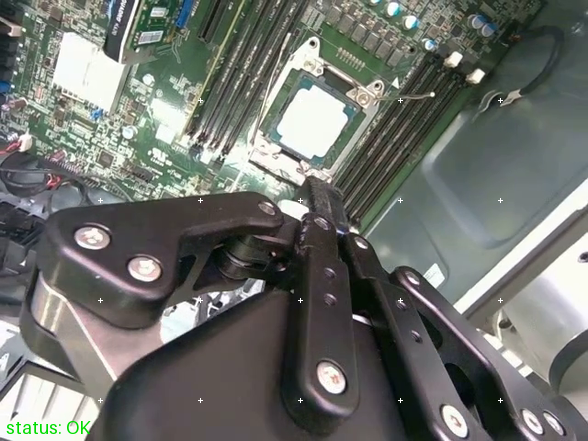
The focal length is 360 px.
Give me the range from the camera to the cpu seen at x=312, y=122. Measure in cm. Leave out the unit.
27.6
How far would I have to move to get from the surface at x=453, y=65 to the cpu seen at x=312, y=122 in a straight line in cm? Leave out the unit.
10.4
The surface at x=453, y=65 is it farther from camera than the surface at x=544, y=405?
yes
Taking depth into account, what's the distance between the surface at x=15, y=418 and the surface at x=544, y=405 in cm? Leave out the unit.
64.9
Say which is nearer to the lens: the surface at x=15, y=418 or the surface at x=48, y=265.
surface at x=48, y=265
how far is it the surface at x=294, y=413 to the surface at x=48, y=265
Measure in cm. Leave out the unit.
5.1
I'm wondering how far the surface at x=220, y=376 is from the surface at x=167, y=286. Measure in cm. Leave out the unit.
1.9
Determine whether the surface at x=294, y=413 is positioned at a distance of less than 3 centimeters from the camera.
no
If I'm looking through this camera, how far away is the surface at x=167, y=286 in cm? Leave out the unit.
6.8
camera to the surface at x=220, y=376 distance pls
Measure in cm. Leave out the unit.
6.0
